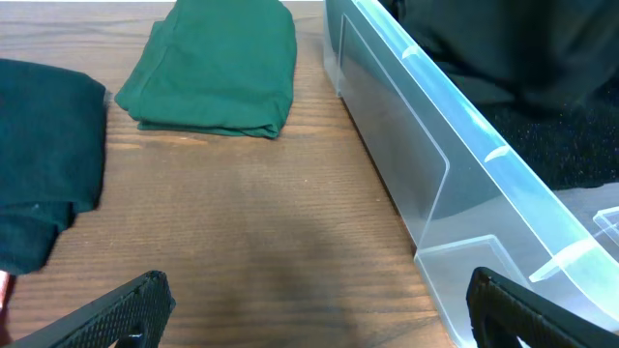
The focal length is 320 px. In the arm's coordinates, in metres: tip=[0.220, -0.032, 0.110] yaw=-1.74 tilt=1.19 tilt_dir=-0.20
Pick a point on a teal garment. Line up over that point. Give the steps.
Teal garment: at (209, 82)
Where the gripper would land: below the picture
Gap right in the picture ≈ -0.098 m
Gap up in the picture ≈ 0.241 m
Picture right, in the arm's axes = (cos(yaw), sin(yaw)) = (cos(-1.74), sin(-1.74)) = (-0.168, -0.986)
Picture up, in the arm's axes = (-sin(yaw), cos(yaw)) = (0.986, -0.168)
Move = gap right × picture right + gap up × picture up = -0.098 × (-0.168, -0.986) + 0.241 × (0.986, -0.168) = (0.254, 0.056) m
New position = tip + move = (0.220, -0.032) + (0.254, 0.056) = (0.474, 0.024) m
Distance to move = √(0.254² + 0.056²) = 0.260 m
Lined up before moving (within 0.02 m)? 0.260 ≥ 0.02, so no
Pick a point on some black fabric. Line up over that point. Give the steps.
Black fabric: at (52, 105)
Where the gripper would land: below the picture
Gap right in the picture ≈ -0.220 m
Gap up in the picture ≈ 0.186 m
Picture right, in the arm's axes = (cos(yaw), sin(yaw)) = (cos(-1.74), sin(-1.74)) = (-0.168, -0.986)
Picture up, in the arm's axes = (-sin(yaw), cos(yaw)) = (0.986, -0.168)
Move = gap right × picture right + gap up × picture up = -0.220 × (-0.168, -0.986) + 0.186 × (0.986, -0.168) = (0.220, 0.186) m
New position = tip + move = (0.220, -0.032) + (0.220, 0.186) = (0.440, 0.154) m
Distance to move = √(0.220² + 0.186²) = 0.288 m
Lined up before moving (within 0.02 m)? 0.288 ≥ 0.02, so no
